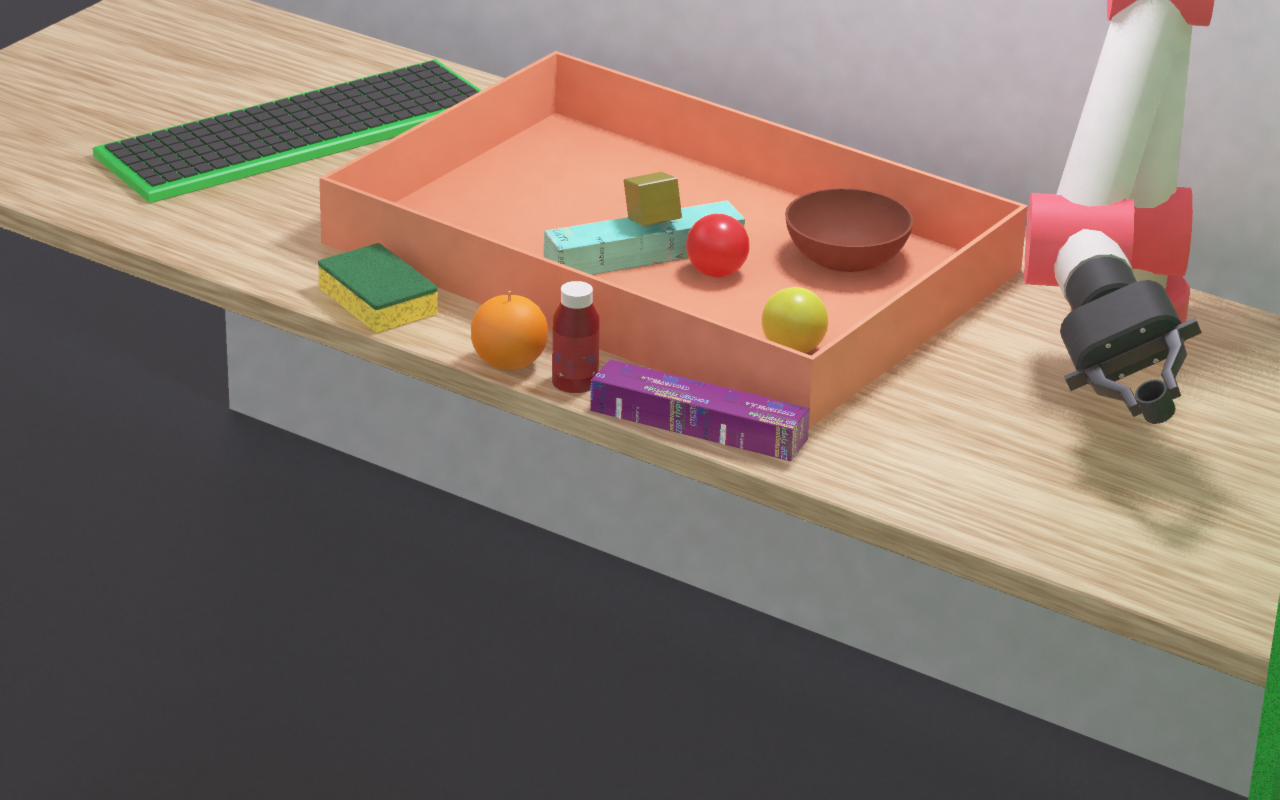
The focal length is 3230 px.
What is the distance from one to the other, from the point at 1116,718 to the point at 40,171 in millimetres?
1365

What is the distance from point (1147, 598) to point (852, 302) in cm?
56.4

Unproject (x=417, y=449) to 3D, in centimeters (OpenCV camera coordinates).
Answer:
(-28.8, 6.4, 417.3)

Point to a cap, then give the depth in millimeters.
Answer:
(1155, 401), 2877 millimeters

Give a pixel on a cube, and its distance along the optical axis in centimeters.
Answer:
(652, 198), 326.3 centimeters

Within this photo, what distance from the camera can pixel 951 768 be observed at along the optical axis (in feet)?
12.116

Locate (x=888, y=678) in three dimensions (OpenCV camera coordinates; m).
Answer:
(0.296, 0.332, 3.842)

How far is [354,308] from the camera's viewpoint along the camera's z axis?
3.186m

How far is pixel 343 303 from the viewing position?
3.203 metres

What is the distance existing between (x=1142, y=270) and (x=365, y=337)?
0.768 meters

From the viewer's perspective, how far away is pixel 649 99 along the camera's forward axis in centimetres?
351.0

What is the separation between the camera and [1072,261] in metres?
3.030

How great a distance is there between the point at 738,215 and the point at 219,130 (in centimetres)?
59.9

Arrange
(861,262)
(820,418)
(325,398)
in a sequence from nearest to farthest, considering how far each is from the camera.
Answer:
(820,418), (861,262), (325,398)

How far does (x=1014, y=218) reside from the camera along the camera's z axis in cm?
325.8

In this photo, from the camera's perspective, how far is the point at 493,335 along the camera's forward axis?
307.0 cm

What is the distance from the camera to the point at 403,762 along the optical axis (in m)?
3.676

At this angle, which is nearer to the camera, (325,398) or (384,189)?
(384,189)

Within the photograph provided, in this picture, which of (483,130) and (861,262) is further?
(483,130)
